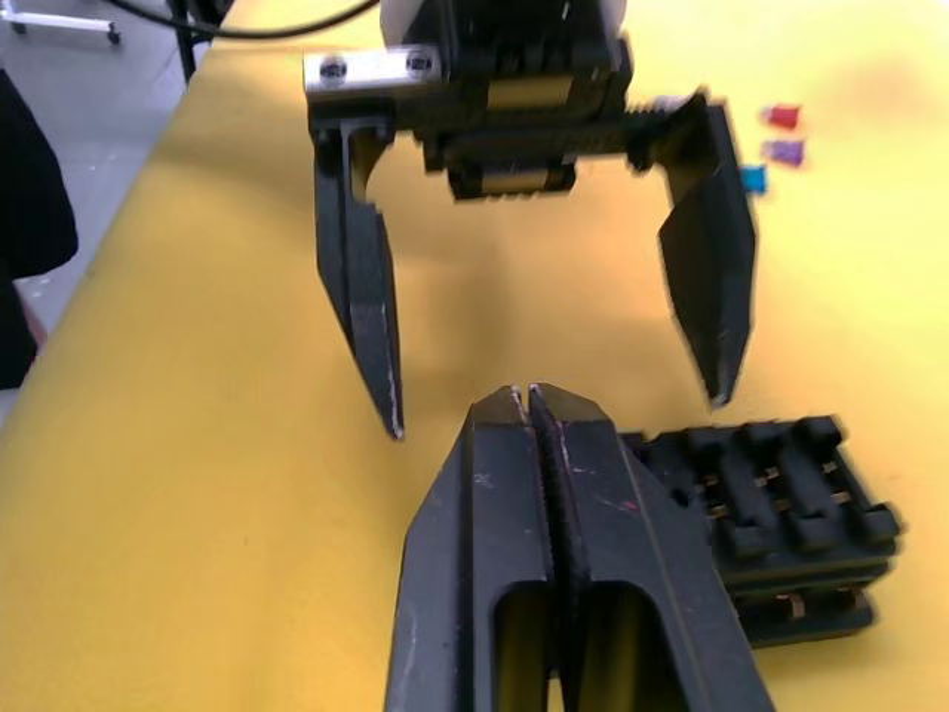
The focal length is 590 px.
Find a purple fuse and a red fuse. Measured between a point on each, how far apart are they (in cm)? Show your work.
Purple fuse: pixel (786, 152), depth: about 27.3 cm
Red fuse: pixel (779, 114), depth: about 28.9 cm
Gap across the image: about 2.5 cm
Depth gap = 28.9 - 27.3 = 1.6 cm
Distance = sqrt(gap across the image^2 + depth gap^2) = sqrt(2.5^2 + 1.6^2) = 3.0 cm
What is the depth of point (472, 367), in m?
0.176
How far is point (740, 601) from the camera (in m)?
0.120
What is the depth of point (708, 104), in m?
0.141
